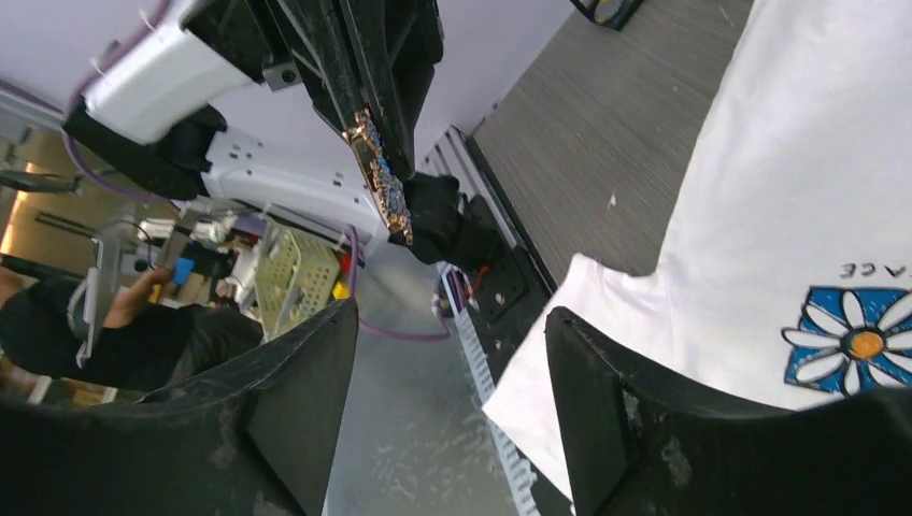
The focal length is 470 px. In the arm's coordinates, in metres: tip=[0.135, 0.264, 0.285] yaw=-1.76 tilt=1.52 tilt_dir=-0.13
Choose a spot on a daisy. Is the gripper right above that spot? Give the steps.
Daisy: at (850, 357)
Going straight down, the gripper lands at: (762, 449)
Error right in the image ≈ 0.065 m
Error up in the image ≈ 0.042 m
Image right, in the arm's axes = (cos(yaw), sin(yaw)) = (cos(-1.76), sin(-1.76)) = (-0.188, -0.982)
Image up, in the arm's axes = (-sin(yaw), cos(yaw)) = (0.982, -0.188)
Move = error right × image right + error up × image up = 0.065 × (-0.188, -0.982) + 0.042 × (0.982, -0.188) = (0.029, -0.072) m
New position = tip + move = (0.135, 0.264) + (0.029, -0.072) = (0.164, 0.192) m
Distance to move = √(0.029² + (-0.072)²) = 0.078 m
Lined up (within 0.02 m)? 0.078 ≥ 0.02, so no
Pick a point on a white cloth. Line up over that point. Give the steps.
White cloth: at (768, 311)
Going straight down, the gripper lands at: (762, 449)
Error right in the image ≈ 0.035 m
Error up in the image ≈ 0.086 m
Image right, in the arm's axes = (cos(yaw), sin(yaw)) = (cos(-1.76), sin(-1.76)) = (-0.188, -0.982)
Image up, in the arm's axes = (-sin(yaw), cos(yaw)) = (0.982, -0.188)
Move = error right × image right + error up × image up = 0.035 × (-0.188, -0.982) + 0.086 × (0.982, -0.188) = (0.078, -0.051) m
New position = tip + move = (0.135, 0.264) + (0.078, -0.051) = (0.213, 0.213) m
Distance to move = √(0.078² + (-0.051)²) = 0.093 m
Lined up to begin with (within 0.02 m)? 0.093 ≥ 0.02, so no
